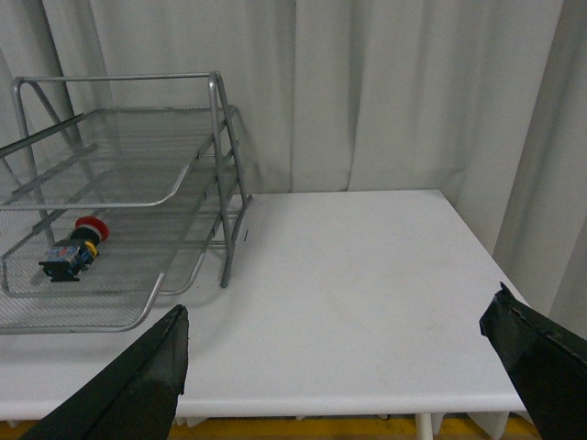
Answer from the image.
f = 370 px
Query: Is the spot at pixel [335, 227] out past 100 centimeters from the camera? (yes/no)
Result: No
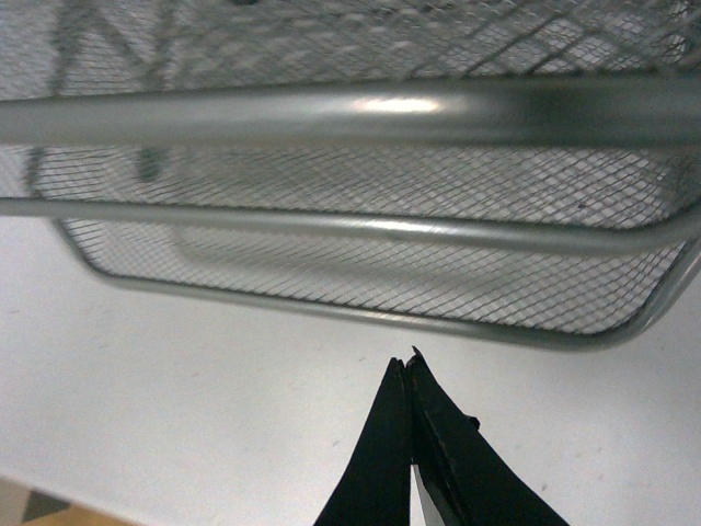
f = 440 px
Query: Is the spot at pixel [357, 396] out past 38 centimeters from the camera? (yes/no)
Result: No
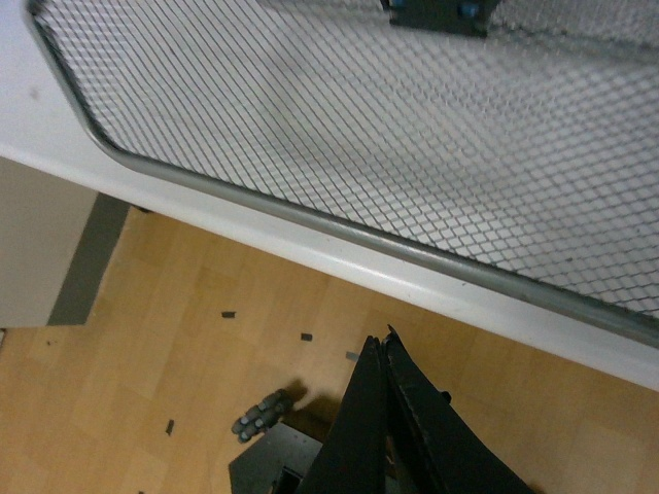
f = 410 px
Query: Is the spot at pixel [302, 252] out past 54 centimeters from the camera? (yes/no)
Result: No
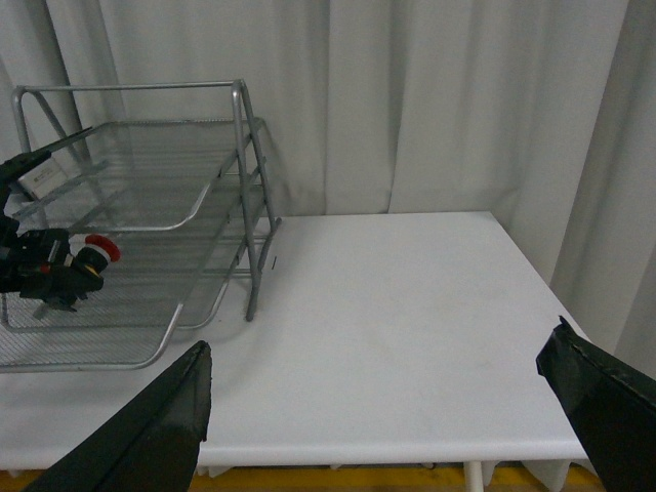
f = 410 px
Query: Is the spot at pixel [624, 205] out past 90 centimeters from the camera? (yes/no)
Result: No
